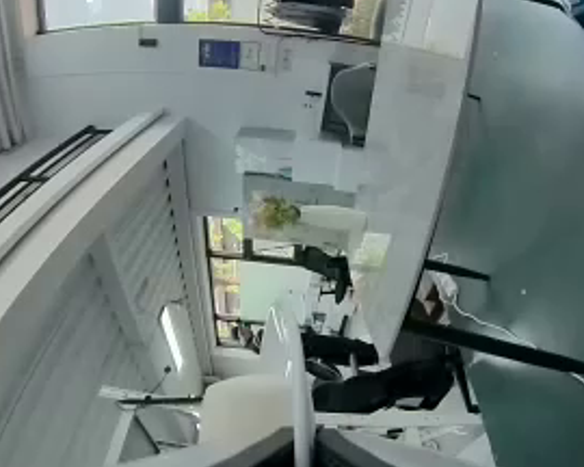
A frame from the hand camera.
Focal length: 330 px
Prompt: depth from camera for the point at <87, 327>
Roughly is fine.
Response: 263 centimeters

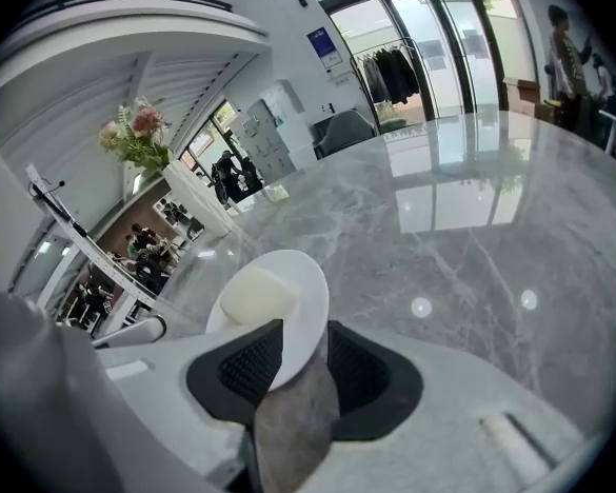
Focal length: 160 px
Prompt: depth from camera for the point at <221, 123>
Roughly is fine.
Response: 315 centimeters

